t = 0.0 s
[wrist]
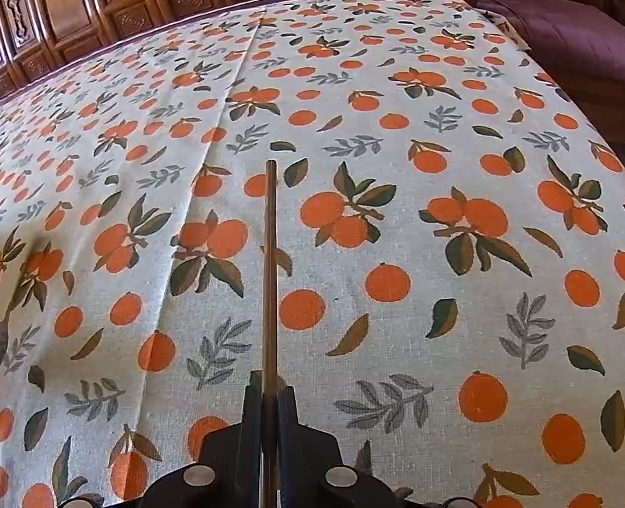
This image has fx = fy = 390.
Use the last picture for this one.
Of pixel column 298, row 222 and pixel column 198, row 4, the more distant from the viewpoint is pixel column 198, row 4.
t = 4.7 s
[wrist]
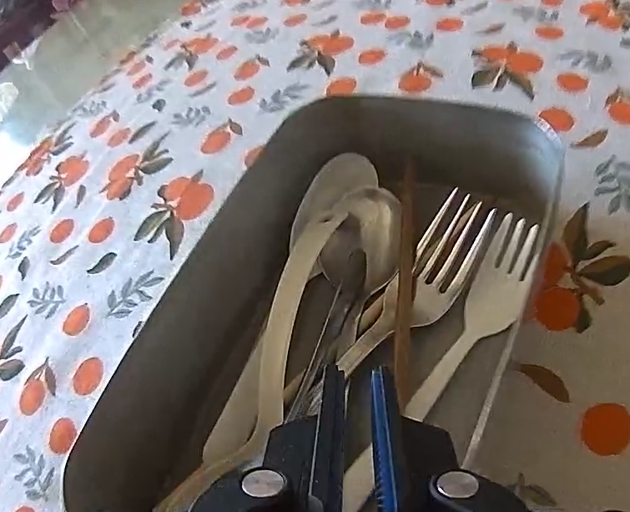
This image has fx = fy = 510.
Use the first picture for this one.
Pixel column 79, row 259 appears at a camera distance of 22.4 centimeters.
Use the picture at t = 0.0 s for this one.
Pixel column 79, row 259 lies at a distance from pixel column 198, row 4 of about 118.5 centimeters.
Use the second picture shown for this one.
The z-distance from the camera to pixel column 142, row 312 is 26.0 centimeters.
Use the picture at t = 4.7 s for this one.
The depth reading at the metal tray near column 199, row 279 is 19.8 centimeters.
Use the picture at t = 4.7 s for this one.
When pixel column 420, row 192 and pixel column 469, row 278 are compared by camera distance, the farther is pixel column 420, row 192.
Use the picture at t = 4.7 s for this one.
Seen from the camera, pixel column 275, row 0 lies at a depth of 45.7 centimeters.
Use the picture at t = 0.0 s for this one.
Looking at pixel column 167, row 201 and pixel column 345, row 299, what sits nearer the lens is pixel column 345, row 299.
